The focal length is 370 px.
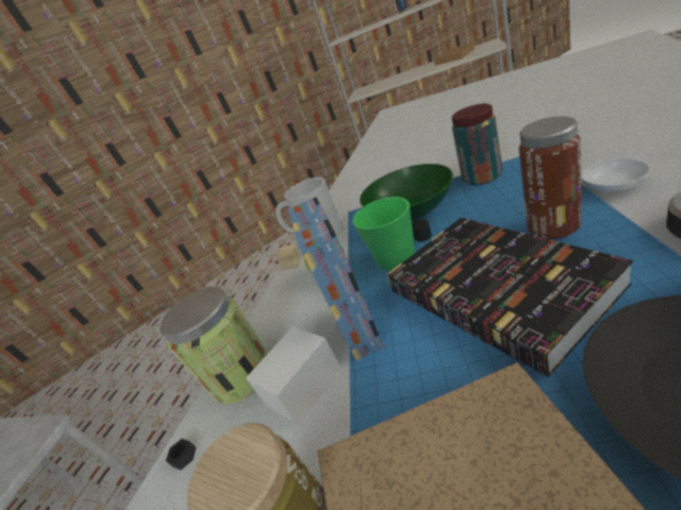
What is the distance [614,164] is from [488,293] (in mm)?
332

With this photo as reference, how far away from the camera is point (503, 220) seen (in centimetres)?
55.4

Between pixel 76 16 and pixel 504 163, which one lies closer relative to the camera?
pixel 504 163

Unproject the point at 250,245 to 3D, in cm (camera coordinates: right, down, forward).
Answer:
(-67.6, -6.8, 277.6)

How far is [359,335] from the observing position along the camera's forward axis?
1.363 feet

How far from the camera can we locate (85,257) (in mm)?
2226

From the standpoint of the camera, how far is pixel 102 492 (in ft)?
4.921

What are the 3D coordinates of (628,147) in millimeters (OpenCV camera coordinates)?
(465, -174, 596)

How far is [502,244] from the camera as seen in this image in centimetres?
46.1

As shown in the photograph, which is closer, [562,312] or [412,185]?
[562,312]

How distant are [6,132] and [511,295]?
8.199 feet

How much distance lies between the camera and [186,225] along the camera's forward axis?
248.8 cm

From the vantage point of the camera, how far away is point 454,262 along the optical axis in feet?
1.526

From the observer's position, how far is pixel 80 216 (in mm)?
2153

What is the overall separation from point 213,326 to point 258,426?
17.1 centimetres

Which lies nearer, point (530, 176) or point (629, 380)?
point (629, 380)

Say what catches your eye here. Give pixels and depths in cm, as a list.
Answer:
- jar (477,143): 61.7 cm
- nut (179,449): 41.2 cm
- cylinder (421,231): 57.2 cm
- cup (389,236): 50.7 cm

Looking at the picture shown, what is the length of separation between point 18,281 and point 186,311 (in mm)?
2343
